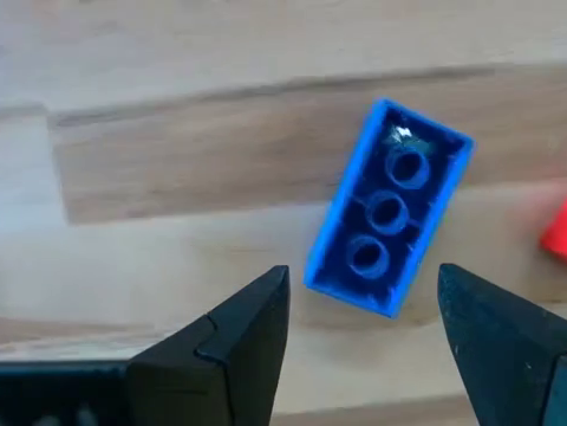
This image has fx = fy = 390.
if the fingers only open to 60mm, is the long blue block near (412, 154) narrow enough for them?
yes
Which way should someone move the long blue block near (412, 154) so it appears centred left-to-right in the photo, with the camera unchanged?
left
